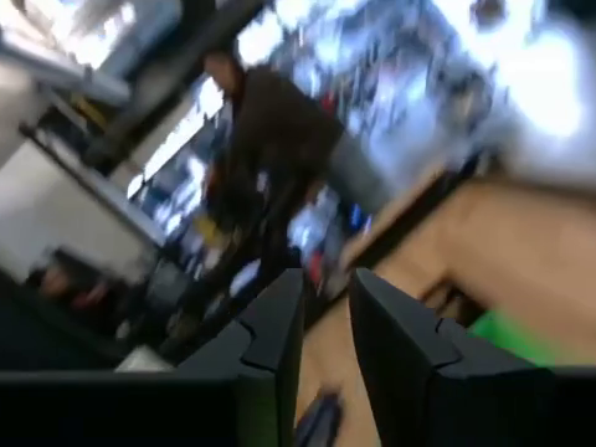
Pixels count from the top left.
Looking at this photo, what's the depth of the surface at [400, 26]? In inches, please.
127.1 inches

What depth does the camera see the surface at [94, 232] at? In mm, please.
3426 millimetres

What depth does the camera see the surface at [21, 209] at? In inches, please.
125.2 inches

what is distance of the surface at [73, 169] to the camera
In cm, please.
357.3 centimetres

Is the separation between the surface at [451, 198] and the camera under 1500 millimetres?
yes

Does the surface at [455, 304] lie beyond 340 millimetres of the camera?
yes

